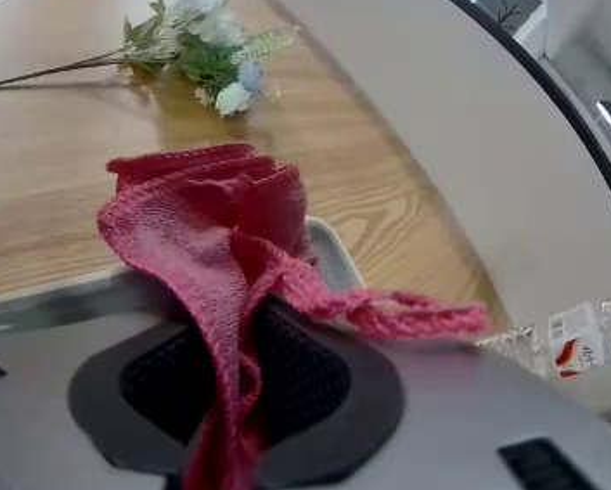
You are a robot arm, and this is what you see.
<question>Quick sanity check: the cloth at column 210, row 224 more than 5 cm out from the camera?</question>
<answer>yes</answer>
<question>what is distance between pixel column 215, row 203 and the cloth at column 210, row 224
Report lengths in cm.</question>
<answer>Just about 1.0 cm.</answer>
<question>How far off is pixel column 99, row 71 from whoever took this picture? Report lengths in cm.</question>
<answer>18.1 cm or so.</answer>
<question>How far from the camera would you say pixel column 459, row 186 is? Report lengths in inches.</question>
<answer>16.7 in.</answer>
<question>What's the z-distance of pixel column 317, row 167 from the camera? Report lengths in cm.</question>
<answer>Pixel column 317, row 167 sits about 30.7 cm away.</answer>
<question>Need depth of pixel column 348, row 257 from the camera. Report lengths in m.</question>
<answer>Close to 0.163 m.</answer>
